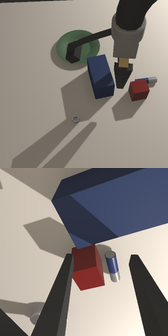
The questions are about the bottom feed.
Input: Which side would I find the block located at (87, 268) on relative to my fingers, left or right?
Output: left
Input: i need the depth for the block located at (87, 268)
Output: approx. 18.7 centimeters
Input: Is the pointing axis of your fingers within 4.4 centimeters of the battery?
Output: nope
